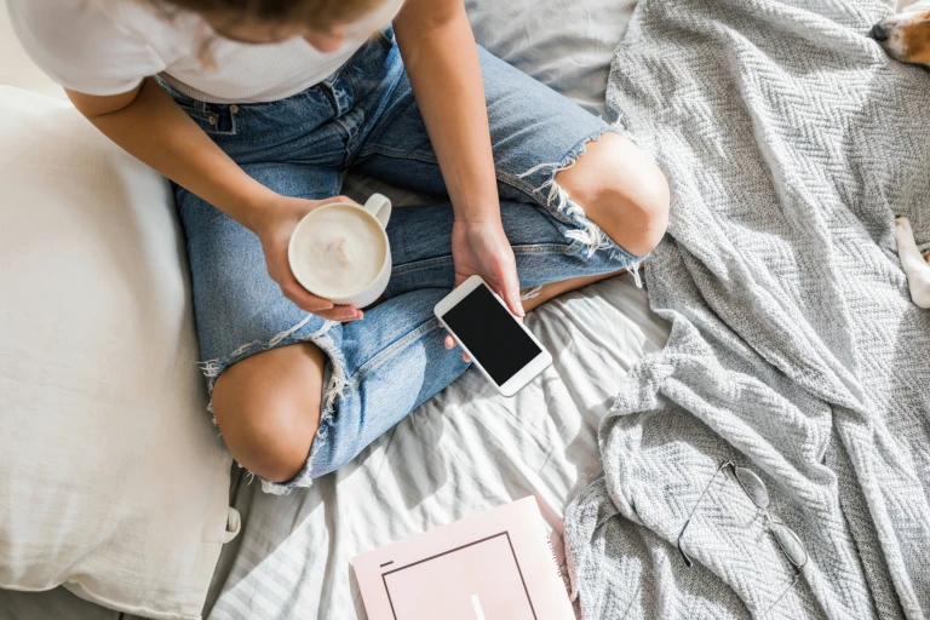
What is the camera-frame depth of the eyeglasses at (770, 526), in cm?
80.5
